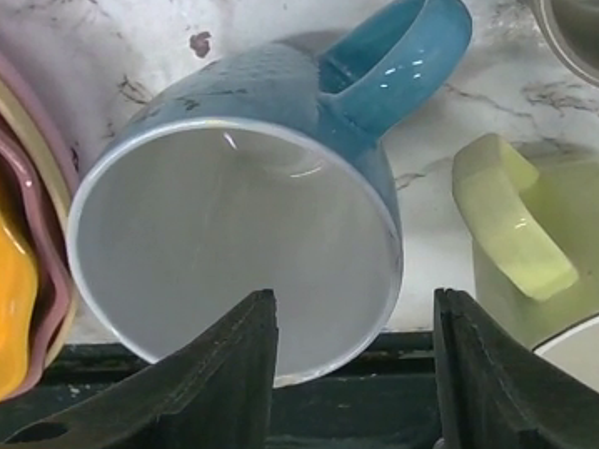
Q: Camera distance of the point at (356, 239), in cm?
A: It's 20 cm away.
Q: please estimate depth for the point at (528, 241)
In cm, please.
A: That's 16 cm.
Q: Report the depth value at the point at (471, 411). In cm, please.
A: 10 cm.
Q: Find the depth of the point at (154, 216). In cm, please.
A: Looks like 19 cm.
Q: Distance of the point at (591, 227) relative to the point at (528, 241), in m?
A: I'd say 0.04 m.
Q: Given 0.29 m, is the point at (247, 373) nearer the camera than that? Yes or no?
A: Yes.
